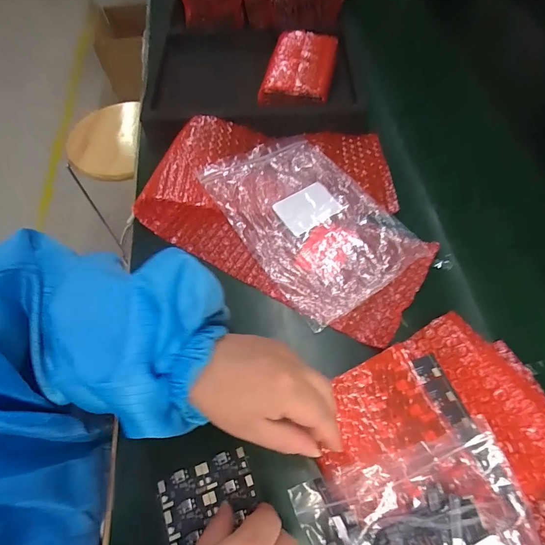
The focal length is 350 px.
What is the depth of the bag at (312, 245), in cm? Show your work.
Edge pixels: (205, 166), (338, 327)
Physical span ≈ 23.7 cm
Span in pixels = √((338 - 205)² + (327 - 166)²) = 209 px
Distance from the camera = focal length · physical span / span in pixels = 350 · 23.7 / 209 = 39.7 cm
